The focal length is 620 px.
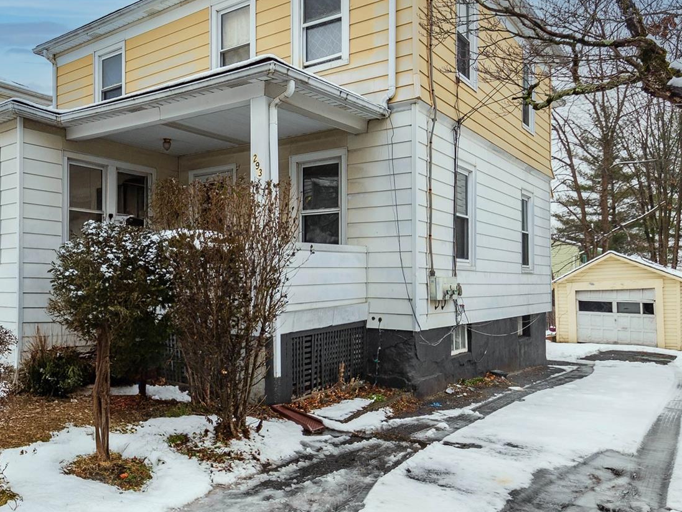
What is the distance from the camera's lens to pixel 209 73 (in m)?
6.74

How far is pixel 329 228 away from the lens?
8826mm

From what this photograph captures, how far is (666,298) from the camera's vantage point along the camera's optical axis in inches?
780

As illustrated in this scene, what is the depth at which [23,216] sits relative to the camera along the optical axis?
7.34m

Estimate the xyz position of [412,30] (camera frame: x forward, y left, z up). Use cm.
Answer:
(820, -91, 299)

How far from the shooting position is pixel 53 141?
7.73 meters

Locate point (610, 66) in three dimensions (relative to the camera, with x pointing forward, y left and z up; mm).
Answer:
(5526, -2216, 1610)

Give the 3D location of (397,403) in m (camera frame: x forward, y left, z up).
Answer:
(7.89, -0.63, -1.75)

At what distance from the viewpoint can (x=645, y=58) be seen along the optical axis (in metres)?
4.73

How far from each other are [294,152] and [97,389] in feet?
16.1

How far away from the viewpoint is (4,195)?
7.53 meters

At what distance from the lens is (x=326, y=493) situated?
4.73 metres

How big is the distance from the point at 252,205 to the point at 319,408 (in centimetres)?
290

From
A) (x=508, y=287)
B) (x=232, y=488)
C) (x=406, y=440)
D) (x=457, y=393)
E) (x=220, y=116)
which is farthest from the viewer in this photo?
(x=508, y=287)

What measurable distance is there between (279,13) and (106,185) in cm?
369

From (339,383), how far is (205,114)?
3.74 metres

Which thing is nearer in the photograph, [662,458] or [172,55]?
[662,458]

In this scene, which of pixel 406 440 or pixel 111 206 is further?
pixel 111 206

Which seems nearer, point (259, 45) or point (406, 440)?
point (406, 440)

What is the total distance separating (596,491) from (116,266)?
4.21 metres

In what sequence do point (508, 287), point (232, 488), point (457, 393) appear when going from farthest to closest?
1. point (508, 287)
2. point (457, 393)
3. point (232, 488)

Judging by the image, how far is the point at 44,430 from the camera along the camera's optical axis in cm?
556

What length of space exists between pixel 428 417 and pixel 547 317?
8114 mm
